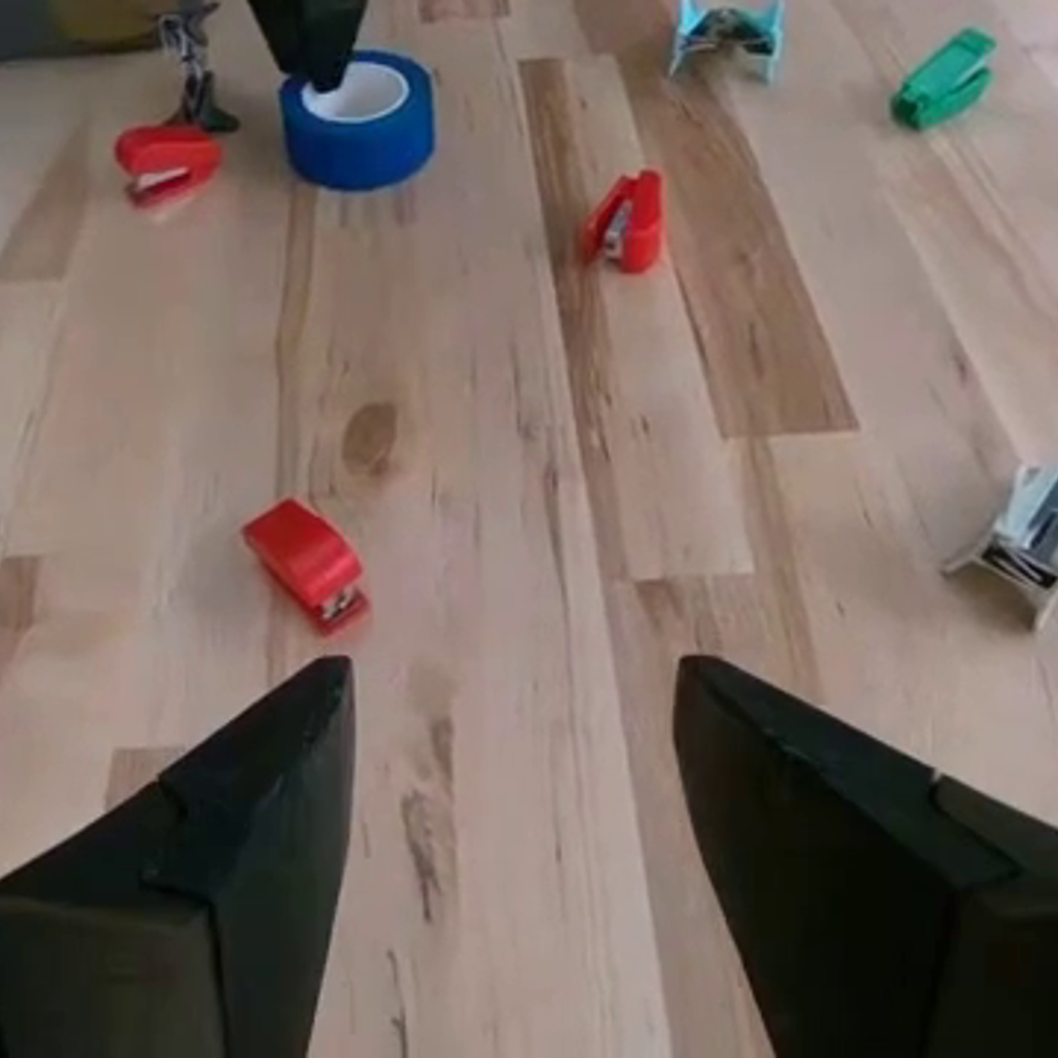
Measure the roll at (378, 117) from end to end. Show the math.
Physical span ≈ 5.8 cm
Edge pixels: (287, 131), (433, 110)
Apparent span = √((433 − 287)² + (131 − 110)²) = 148 px
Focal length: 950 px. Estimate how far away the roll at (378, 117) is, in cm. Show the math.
Distance = focal length × physical span / apparent span = 950 × 5.8 / 148 = 37.2 cm
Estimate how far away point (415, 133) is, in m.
0.38
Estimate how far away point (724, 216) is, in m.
0.36
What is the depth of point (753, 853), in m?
0.09
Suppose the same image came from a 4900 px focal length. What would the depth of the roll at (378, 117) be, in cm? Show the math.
Distance = focal length × physical span / apparent span = 4900 × 5.8 / 148 = 192.0 cm
